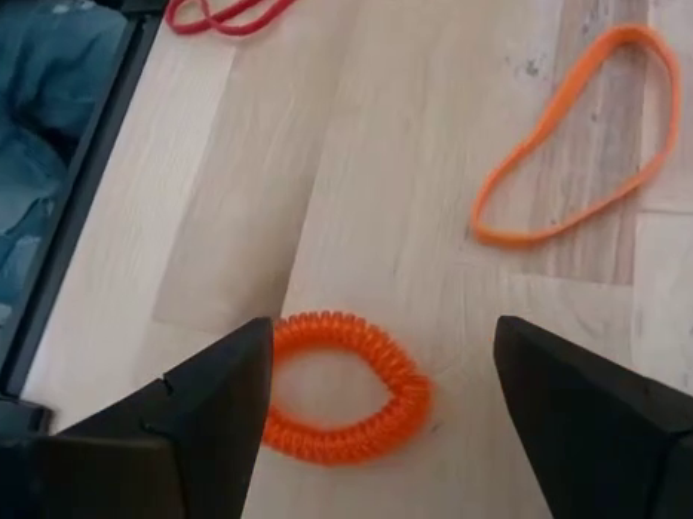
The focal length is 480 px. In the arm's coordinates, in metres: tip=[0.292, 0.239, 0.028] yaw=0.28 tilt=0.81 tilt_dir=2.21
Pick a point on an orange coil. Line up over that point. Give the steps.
Orange coil: at (347, 386)
Where the gripper would land: (407, 353)
Gap right in the image ~ -0.018 m
Gap up in the image ~ -0.007 m
Image right, in the arm's axes = (cos(yaw), sin(yaw)) = (cos(0.28), sin(0.28)) = (0.961, 0.276)
Image up, in the arm's axes = (-sin(yaw), cos(yaw)) = (-0.276, 0.961)
Move = gap right * image right + gap up * image up = -0.018 * (0.961, 0.276) + (-0.007) * (-0.276, 0.961) = (-0.015, -0.012) m
Goal = tip + move = (0.292, 0.239) + (-0.015, -0.012) = (0.277, 0.227) m
Length of the move = sqrt((-0.015)**2 + (-0.012)**2) = 0.019 m
Lined up already (within 0.02 m)? 0.019 < 0.02, so yes
